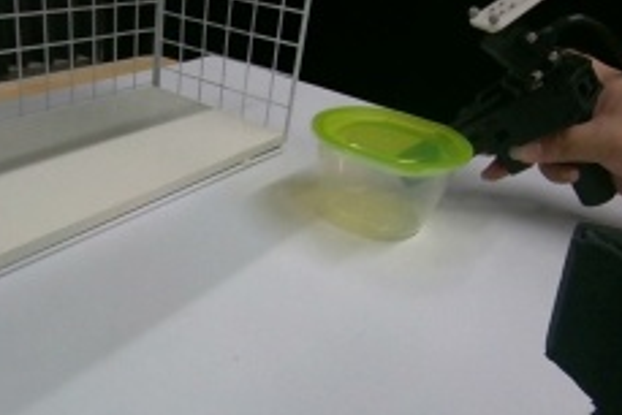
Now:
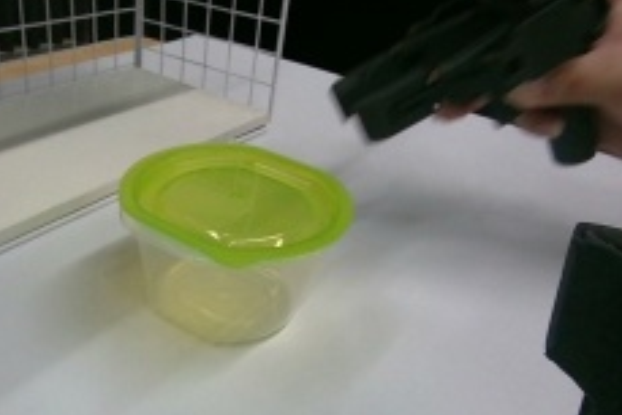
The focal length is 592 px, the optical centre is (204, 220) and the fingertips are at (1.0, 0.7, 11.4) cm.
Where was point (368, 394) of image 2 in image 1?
[379, 410]
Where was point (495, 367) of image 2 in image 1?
[511, 386]
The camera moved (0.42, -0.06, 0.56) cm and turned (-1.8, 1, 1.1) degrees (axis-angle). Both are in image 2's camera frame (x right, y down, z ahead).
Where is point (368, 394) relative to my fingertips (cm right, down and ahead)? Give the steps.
In image 1: (379, 410)
Lens distortion: small
Corrected for the turn = (379, 410) rotated by (1.8, -1, -1.1) degrees = (370, 386)
Parallax in y = 386 - 394 = -8 px, too small to triangulate
Depth by eye ≈ 25.6 cm
Right of the camera = (x - centre x) × depth / focal length = (368 - 204) × 25.6 / 592 = 7.1 cm
Down from the camera = (y - centre y) × depth / focal length = (394 - 220) × 25.6 / 592 = 7.5 cm
From the fingertips = (right, down, depth) - fingertips = (7.1, 7.5, 25.6) - (1.0, 0.7, 11.4) = (6.1, 6.8, 14.2) cm
Between the fingers? no
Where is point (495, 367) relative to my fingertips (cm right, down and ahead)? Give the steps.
In image 1: (511, 386)
Lens distortion: small
Corrected for the turn = (511, 386) rotated by (1.8, -1, -1.1) degrees = (498, 359)
Parallax in y = 359 - 367 = -8 px, too small to triangulate
Depth by eye ≈ 27.7 cm
Right of the camera ≈ 13.8 cm
Down from the camera ≈ 7.0 cm
From the fingertips = (right, down, depth) - fingertips = (13.8, 7.0, 27.7) - (1.0, 0.7, 11.4) = (12.8, 6.3, 16.3) cm
Between the fingers? no
